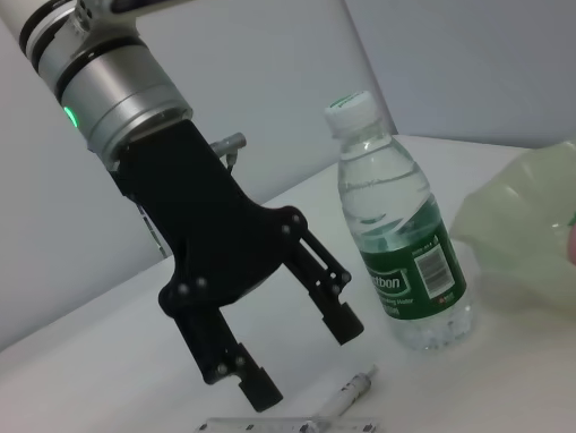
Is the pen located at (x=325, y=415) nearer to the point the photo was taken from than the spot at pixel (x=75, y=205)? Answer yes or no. Yes
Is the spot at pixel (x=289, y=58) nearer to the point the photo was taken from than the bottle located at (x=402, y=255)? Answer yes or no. No
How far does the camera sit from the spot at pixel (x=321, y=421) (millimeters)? ~436 mm
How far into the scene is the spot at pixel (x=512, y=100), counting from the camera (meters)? ~0.704 m
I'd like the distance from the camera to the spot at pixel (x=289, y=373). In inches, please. ~20.3 in
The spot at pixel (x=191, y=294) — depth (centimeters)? ~34.0 cm
